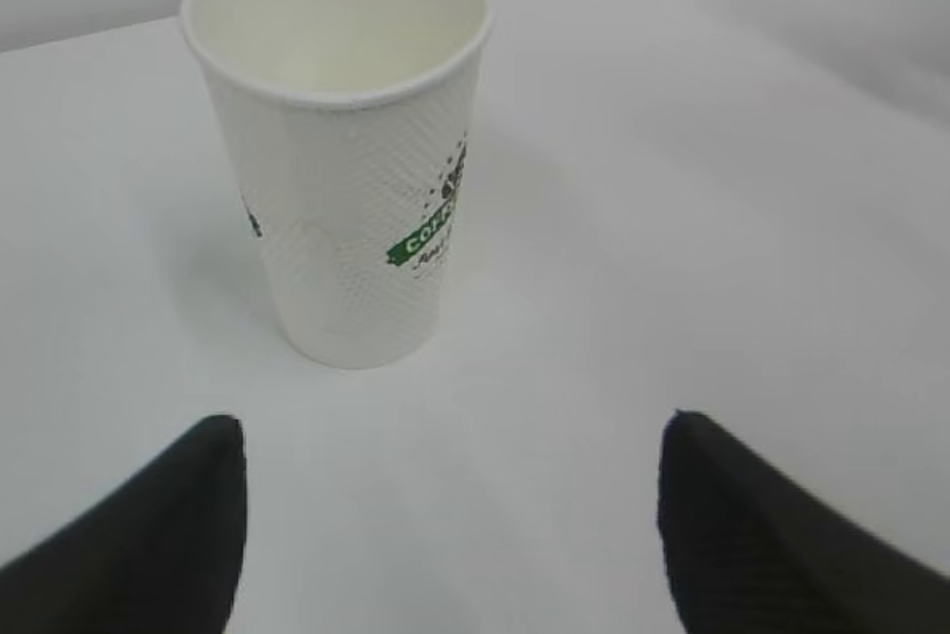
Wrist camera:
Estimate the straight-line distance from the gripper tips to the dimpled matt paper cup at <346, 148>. 94 mm
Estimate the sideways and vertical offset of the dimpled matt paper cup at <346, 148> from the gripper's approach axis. left 25 mm, then up 35 mm
